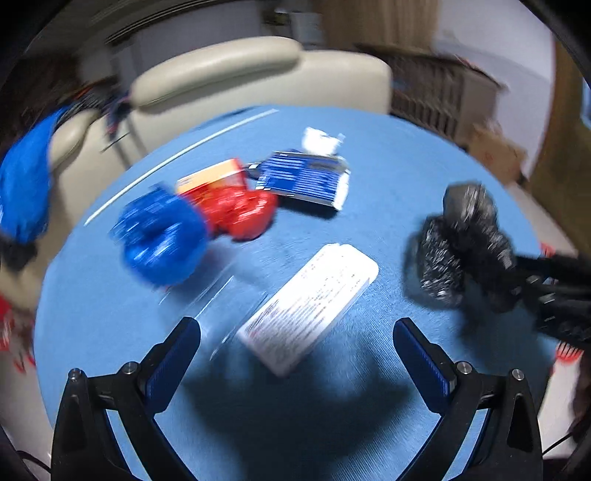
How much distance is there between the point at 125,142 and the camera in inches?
18.94

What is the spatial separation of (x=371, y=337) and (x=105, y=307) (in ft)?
0.863

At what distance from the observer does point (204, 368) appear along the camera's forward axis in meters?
0.141

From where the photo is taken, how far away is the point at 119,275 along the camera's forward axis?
20.7 cm

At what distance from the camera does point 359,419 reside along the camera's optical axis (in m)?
0.110

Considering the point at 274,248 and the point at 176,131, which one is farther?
the point at 176,131

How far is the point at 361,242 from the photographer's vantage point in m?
0.204

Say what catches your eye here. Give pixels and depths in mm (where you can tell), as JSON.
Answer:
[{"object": "torn blue carton", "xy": [303, 178], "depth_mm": 212}, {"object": "red bag", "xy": [240, 211], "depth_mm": 201}, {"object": "long white box", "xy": [310, 296]}, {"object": "blue bag", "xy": [163, 237], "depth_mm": 128}]

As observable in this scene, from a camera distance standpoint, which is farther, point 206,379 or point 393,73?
point 393,73

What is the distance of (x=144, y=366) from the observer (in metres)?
0.062

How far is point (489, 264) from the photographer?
0.105 m

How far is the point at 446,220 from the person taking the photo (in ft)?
0.455

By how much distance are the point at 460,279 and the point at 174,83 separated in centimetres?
70.0

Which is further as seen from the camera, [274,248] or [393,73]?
[393,73]

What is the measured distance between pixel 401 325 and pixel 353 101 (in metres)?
0.776

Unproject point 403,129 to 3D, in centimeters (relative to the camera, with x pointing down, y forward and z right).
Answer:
(-26.8, 39.9, 23.8)

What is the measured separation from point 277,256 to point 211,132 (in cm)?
44.9

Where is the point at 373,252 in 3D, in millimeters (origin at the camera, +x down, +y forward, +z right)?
(0, 195, 71)
